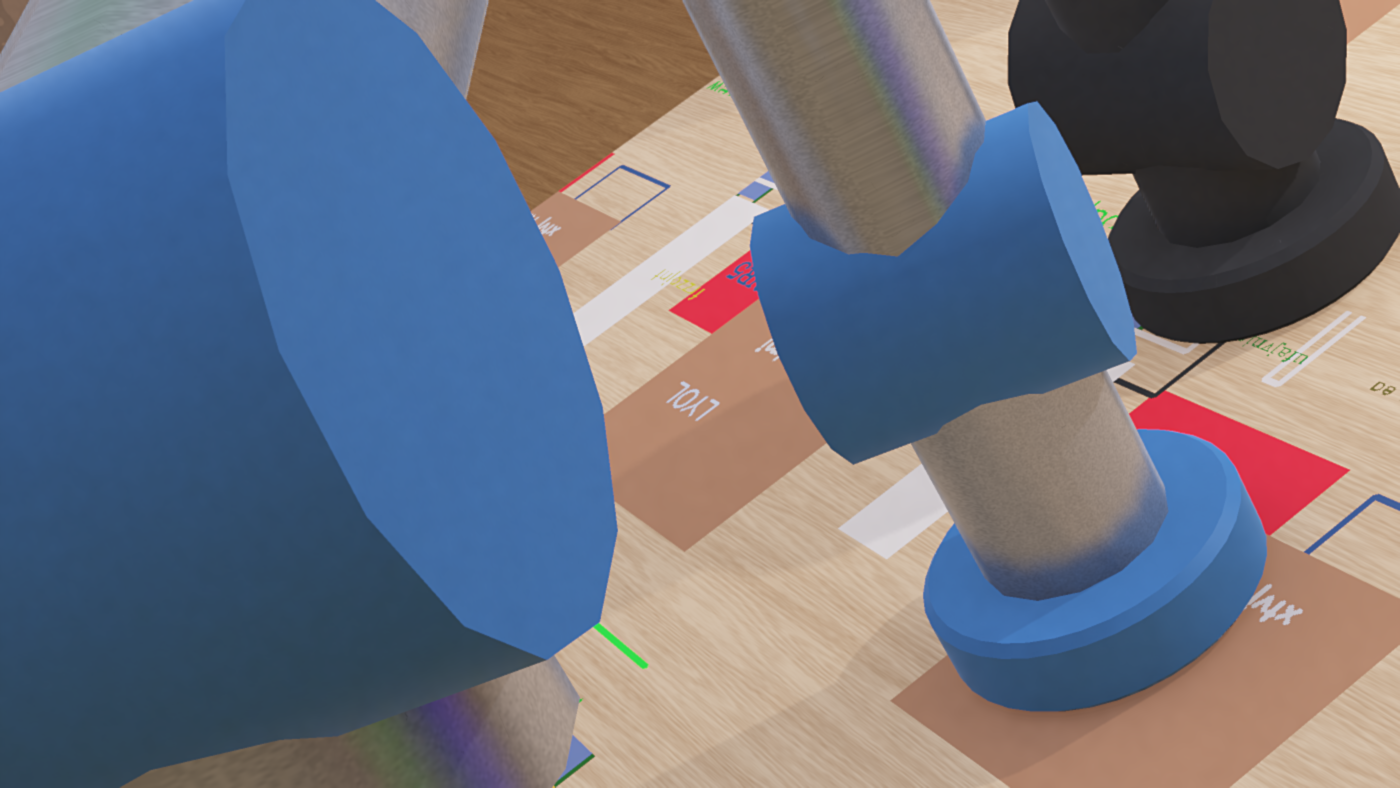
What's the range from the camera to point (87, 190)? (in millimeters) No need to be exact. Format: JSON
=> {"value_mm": 312}
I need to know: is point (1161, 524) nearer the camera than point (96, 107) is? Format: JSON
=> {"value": false}
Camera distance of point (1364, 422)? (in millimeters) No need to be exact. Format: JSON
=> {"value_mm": 1011}
